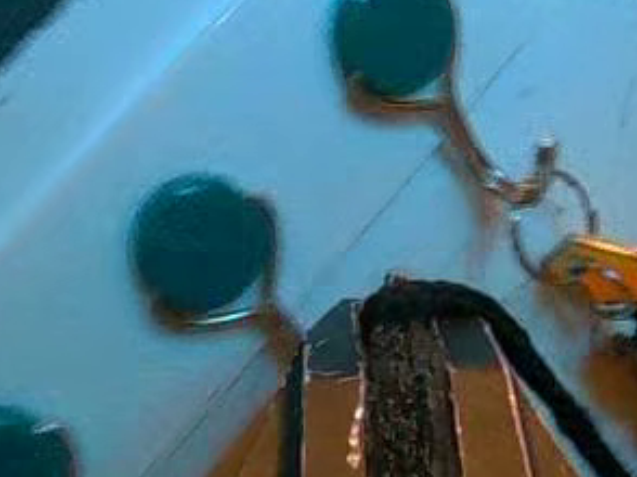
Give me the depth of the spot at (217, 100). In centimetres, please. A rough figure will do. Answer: ~13 cm
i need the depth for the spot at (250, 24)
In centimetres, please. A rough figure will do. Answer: ~13 cm
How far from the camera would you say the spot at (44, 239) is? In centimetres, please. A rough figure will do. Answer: ~12 cm
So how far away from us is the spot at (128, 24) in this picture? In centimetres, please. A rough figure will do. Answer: ~12 cm
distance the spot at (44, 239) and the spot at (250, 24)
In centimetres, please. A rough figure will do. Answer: ~4 cm
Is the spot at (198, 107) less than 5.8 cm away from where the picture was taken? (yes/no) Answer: No
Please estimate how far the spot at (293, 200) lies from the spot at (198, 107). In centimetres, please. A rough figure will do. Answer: ~2 cm
